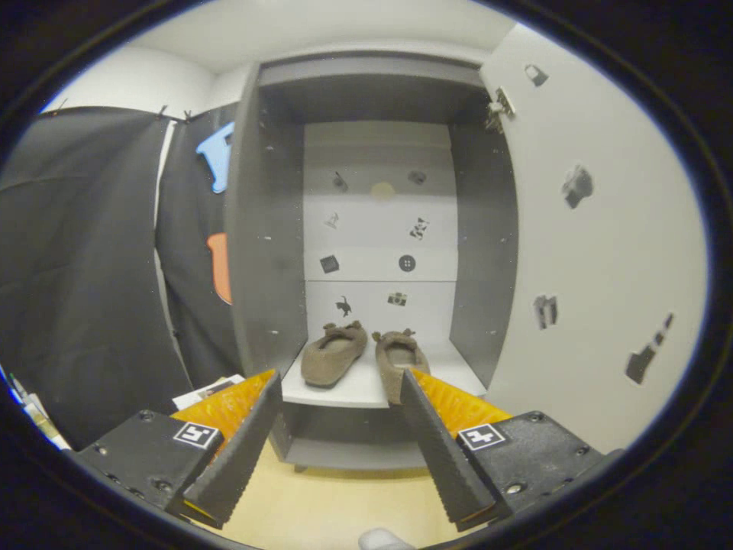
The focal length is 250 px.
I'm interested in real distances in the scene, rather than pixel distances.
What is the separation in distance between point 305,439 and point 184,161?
130.2 centimetres

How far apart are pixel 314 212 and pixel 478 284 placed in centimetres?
38.4

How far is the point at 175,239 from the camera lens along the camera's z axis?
823mm

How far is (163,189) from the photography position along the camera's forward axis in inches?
31.50

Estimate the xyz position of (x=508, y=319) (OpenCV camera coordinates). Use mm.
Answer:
(207, 70, 316)

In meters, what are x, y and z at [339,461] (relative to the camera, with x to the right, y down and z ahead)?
(-0.041, 0.433, 0.371)

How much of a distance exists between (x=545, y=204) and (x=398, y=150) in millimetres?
407

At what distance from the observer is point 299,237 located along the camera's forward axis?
0.516 meters

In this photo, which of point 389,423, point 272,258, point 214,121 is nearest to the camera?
point 272,258

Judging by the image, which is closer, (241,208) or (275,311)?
(241,208)

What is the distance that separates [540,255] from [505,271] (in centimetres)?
9.7

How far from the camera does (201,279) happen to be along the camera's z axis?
2.748 feet

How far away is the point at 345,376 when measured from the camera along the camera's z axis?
0.419 meters

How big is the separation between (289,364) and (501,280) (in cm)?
41.0

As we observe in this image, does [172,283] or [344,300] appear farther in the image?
[172,283]

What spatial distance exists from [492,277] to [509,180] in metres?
0.181

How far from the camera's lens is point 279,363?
1.268 ft

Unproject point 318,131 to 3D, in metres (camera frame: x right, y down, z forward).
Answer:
(-0.107, -0.408, 0.512)

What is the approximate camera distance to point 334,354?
1.258 feet

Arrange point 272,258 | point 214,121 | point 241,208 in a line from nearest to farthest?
1. point 241,208
2. point 272,258
3. point 214,121

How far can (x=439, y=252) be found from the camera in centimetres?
54.8

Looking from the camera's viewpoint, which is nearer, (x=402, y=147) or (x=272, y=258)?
(x=272, y=258)

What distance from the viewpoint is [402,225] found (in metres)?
0.543
